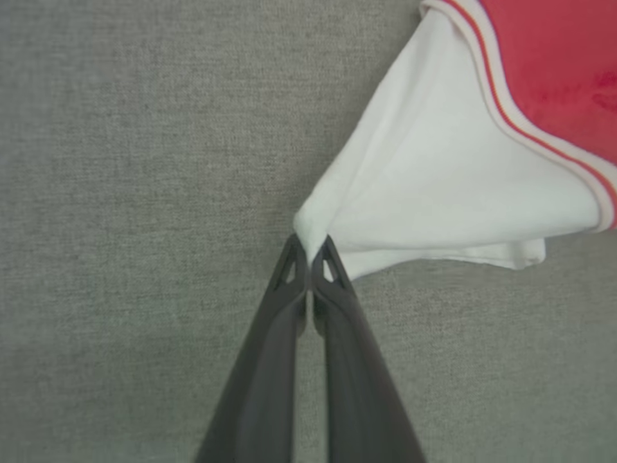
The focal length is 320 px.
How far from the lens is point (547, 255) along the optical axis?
0.148 meters

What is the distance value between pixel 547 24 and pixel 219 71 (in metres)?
0.148

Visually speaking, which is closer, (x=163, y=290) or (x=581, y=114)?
(x=163, y=290)

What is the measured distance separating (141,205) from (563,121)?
7.22 inches

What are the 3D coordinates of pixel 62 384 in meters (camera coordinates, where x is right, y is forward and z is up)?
(-0.091, 0.112, -0.057)

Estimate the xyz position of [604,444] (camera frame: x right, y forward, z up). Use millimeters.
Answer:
(163, 170, -117)

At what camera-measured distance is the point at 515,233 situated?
0.130 meters

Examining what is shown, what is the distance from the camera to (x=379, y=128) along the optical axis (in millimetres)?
118

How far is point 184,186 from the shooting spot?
0.117 m

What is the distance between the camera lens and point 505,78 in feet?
0.439

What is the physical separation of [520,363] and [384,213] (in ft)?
0.338

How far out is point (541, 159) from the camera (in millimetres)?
134

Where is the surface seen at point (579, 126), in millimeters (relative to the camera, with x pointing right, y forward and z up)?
(122, 140, 47)

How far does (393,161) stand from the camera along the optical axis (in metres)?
0.124

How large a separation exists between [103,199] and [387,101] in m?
0.112

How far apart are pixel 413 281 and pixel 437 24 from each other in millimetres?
108

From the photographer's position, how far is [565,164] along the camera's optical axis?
13.3 centimetres

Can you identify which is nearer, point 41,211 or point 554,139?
point 41,211

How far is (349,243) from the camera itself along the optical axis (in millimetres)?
120

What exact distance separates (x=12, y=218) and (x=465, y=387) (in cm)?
19.8
